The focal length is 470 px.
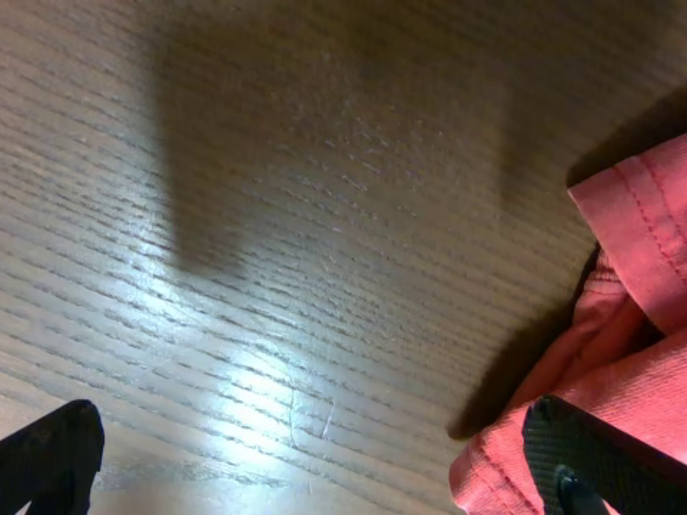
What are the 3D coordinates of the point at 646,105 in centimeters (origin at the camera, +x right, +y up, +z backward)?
(7.9, 4.0, -12.7)

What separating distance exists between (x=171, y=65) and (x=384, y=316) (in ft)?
0.30

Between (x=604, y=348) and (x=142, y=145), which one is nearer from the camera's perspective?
(x=142, y=145)

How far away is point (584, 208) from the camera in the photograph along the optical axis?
13.0cm

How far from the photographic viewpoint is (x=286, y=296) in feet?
0.45

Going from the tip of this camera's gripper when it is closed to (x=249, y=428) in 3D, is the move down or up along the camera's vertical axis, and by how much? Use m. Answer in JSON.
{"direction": "down", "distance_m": 0.023}

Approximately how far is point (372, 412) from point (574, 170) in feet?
0.32

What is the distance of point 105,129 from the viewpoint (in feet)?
0.38

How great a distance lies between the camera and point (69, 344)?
0.14 meters

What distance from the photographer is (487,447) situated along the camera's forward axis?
0.14 metres

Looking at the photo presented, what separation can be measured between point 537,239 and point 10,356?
6.39 inches

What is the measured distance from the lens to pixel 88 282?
5.08 inches

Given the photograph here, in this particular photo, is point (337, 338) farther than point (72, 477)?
Yes

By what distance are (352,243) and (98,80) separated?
0.255ft

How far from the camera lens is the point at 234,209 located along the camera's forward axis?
0.412ft

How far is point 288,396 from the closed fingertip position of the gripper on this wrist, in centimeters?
5.8

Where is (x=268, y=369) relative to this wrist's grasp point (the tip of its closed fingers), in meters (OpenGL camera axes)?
(-0.017, -0.002, -0.051)

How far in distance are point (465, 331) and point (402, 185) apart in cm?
5.2

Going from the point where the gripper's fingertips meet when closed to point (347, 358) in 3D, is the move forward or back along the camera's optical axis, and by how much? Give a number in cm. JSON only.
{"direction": "forward", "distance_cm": 5.2}

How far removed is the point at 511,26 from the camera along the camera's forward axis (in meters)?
0.12

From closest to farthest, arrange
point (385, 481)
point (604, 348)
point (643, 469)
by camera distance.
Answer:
point (643, 469), point (604, 348), point (385, 481)

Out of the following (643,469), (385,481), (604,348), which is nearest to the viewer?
(643,469)

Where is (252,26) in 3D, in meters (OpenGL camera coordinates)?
(-0.022, 0.055, -0.110)

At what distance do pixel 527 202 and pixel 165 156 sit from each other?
10.0 cm

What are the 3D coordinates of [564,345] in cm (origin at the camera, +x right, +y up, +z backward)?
(6.8, -2.7, -14.7)

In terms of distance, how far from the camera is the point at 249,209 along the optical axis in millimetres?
126

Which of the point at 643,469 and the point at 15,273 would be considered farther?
the point at 15,273
